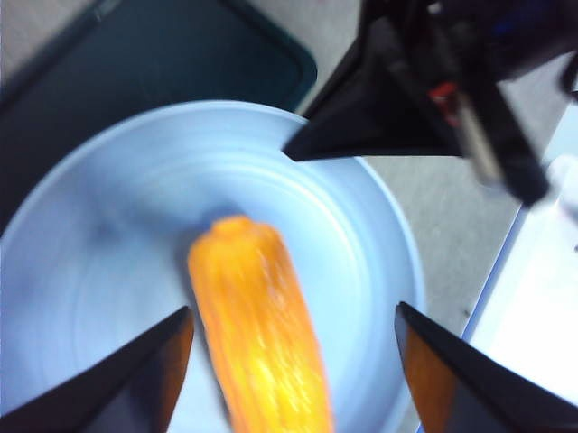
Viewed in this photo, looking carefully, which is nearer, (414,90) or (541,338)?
(414,90)

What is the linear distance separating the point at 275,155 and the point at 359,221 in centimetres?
6.2

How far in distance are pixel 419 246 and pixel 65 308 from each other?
0.857 feet

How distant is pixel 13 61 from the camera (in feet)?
0.954

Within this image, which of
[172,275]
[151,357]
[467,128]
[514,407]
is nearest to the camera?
[514,407]

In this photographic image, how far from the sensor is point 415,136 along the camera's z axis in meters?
0.184

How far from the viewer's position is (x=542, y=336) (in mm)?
350

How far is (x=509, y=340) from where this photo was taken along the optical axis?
1.121 ft

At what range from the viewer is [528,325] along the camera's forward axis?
0.349m

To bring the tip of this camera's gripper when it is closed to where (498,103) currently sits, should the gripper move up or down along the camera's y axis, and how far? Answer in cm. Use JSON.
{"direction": "up", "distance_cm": 6.8}

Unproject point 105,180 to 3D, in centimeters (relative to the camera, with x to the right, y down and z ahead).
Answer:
(-8.8, -1.7, 19.1)

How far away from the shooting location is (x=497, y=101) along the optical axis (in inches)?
5.45

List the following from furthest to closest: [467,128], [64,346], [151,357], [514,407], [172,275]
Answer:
[172,275], [64,346], [467,128], [151,357], [514,407]

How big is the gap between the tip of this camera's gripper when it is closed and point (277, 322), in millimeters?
74

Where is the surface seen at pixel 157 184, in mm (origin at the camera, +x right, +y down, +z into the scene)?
(-71, -17, 212)

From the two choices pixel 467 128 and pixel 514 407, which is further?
pixel 467 128

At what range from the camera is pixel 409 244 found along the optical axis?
0.733 feet

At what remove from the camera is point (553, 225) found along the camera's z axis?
376mm

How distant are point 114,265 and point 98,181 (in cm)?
4.4

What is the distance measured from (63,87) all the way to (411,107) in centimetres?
25.0

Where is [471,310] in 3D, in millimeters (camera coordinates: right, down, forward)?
(146, 78, 342)

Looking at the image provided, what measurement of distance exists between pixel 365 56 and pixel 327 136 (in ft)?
0.129

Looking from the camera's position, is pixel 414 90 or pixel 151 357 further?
pixel 414 90

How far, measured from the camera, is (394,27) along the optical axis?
16.1 cm

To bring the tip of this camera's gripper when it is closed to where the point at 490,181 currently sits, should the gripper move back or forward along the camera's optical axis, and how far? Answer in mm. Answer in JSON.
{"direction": "forward", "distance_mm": 19}

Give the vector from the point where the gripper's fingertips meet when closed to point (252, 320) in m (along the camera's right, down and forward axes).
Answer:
(-0.021, 0.019, 0.067)

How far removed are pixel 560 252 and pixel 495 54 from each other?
287mm
